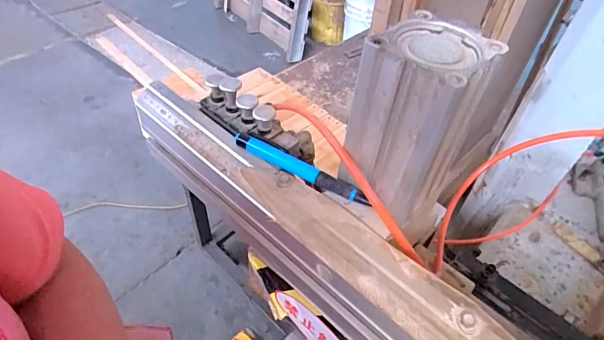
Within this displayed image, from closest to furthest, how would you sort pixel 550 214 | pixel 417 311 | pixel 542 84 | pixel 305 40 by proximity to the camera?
pixel 417 311
pixel 542 84
pixel 550 214
pixel 305 40

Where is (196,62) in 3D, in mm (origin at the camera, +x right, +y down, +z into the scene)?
(-600, -613, 2258)

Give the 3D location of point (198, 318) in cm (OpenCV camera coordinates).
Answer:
(-36.6, 52.7, 141.2)

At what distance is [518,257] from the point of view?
696 mm

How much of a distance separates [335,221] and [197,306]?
4.219ft

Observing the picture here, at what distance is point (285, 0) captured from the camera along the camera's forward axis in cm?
236.5

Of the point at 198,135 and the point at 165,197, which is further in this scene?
the point at 165,197

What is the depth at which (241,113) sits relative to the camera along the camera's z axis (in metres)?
0.343

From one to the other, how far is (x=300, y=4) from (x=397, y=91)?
7.810ft

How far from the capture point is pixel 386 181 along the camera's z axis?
0.283m

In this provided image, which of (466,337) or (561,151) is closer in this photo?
(466,337)

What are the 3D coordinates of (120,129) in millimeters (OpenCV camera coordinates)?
(-791, -177, 1732)

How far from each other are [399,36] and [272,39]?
2569 millimetres

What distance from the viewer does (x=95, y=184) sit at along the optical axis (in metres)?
1.641

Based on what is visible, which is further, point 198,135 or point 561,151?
point 561,151

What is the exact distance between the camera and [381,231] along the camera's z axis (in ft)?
0.935

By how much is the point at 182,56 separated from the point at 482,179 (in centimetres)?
190.3

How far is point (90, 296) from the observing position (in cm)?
38.6

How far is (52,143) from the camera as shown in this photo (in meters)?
1.734

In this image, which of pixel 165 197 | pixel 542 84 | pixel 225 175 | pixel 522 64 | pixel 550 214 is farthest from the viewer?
pixel 165 197

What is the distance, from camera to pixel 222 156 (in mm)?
333

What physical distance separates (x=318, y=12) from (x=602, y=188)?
7.418 feet

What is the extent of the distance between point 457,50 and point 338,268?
15.8 cm
